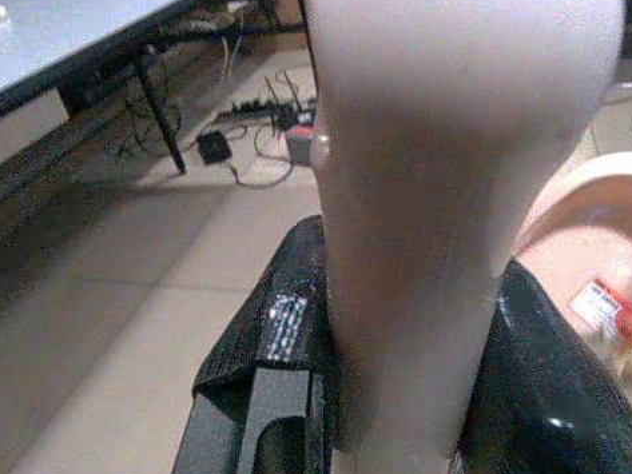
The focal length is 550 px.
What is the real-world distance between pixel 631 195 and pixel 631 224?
32mm

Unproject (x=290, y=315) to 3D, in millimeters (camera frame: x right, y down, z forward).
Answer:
(-3, 9, 63)

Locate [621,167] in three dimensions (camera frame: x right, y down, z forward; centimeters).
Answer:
(30.5, -6.9, 52.2)

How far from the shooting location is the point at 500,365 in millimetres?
65

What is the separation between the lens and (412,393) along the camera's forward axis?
0.066m

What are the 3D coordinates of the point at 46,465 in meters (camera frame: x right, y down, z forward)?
(-0.457, 0.387, 0.969)

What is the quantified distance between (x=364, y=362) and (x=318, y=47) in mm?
37

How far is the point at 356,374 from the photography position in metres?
0.066

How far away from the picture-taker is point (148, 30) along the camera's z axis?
0.736 m

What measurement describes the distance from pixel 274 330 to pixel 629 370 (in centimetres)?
54.4

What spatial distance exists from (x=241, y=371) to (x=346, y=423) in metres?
0.018

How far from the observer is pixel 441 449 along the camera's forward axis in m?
0.077

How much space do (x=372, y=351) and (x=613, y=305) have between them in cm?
56.2

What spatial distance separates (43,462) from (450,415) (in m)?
1.087

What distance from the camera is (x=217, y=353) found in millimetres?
68

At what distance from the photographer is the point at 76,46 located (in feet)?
2.090

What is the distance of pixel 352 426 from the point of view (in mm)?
71

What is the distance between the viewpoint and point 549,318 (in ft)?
0.225
